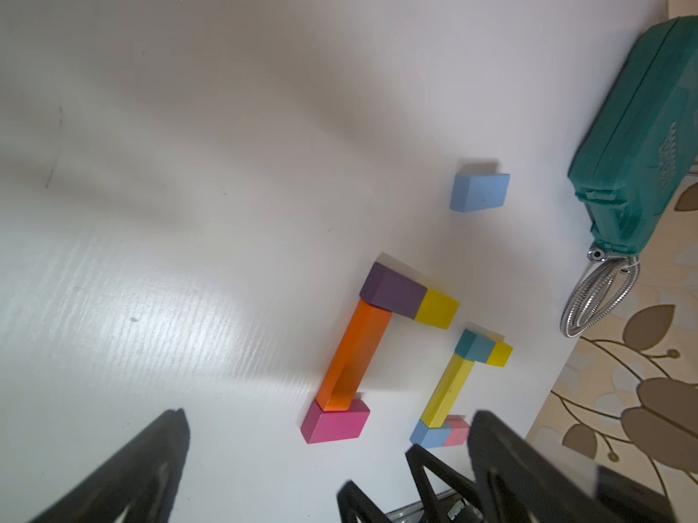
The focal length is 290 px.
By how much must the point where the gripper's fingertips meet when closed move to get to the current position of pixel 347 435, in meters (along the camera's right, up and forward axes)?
(0.004, -0.095, 0.165)

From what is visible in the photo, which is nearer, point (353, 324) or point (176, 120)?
point (176, 120)

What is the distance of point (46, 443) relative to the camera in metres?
0.14

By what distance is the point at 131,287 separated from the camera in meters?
0.14

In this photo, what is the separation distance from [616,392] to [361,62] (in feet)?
2.71

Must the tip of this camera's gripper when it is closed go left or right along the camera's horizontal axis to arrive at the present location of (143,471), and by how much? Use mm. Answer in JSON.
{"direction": "left", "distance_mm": 45}

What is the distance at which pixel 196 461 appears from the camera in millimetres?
194

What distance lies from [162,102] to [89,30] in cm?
3.0

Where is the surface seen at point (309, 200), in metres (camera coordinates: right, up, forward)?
(-0.025, 0.036, 0.182)

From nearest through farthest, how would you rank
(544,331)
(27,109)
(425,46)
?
(27,109) < (425,46) < (544,331)

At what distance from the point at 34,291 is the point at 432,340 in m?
0.31

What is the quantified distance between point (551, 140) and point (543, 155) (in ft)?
0.05

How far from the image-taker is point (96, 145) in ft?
0.38

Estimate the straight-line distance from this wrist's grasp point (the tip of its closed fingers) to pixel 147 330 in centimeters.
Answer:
11.6

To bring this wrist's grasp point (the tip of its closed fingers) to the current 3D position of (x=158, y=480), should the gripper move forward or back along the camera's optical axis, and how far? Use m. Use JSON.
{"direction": "back", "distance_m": 0.017}

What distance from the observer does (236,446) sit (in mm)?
210

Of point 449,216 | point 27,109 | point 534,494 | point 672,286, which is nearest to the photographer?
point 534,494

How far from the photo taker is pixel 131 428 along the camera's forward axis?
0.16m

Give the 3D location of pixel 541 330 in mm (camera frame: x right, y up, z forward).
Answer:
(315, -107, 505)

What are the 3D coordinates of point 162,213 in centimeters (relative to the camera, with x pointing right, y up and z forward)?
(-9.2, 2.2, 13.7)

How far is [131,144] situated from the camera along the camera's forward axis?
12.2 centimetres

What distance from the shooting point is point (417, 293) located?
0.831 ft

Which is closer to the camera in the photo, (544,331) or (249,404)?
(249,404)

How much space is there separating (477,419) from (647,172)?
1.451 ft

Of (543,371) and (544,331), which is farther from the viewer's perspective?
(543,371)

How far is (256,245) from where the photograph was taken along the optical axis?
0.17 metres

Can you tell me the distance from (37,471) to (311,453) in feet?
0.61
